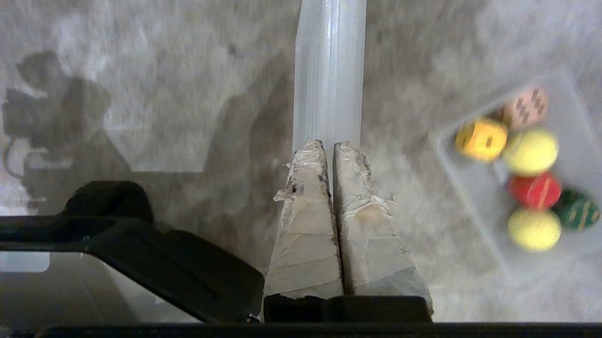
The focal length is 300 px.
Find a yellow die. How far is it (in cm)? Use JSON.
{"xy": [481, 138], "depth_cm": 41.4}
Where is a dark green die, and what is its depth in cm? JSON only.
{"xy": [578, 212], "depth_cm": 44.5}
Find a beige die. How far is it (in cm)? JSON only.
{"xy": [526, 107], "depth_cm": 40.1}
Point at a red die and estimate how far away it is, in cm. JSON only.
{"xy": [535, 191], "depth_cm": 44.2}
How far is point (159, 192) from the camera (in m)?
0.519
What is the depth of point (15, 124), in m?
0.506
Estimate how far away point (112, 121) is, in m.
0.494
